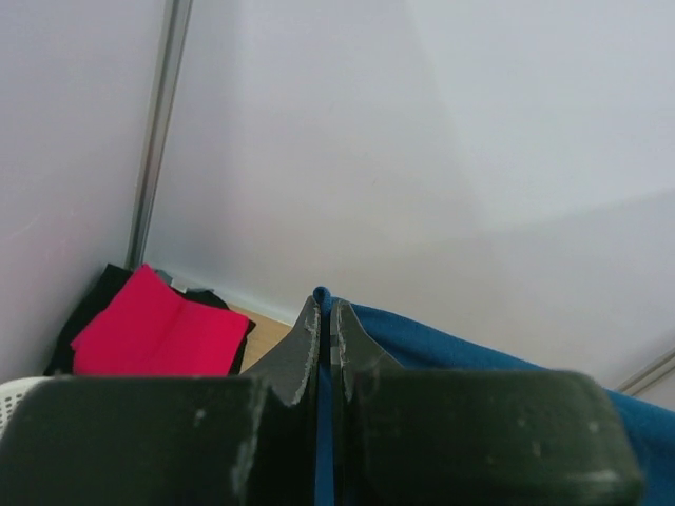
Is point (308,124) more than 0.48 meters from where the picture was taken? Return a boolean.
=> True
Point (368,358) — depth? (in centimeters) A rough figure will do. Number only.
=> 9
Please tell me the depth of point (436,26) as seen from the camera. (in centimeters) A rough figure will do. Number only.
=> 60
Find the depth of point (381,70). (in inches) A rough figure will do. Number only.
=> 25
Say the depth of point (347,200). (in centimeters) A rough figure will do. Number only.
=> 78
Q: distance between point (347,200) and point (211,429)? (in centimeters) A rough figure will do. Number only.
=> 76
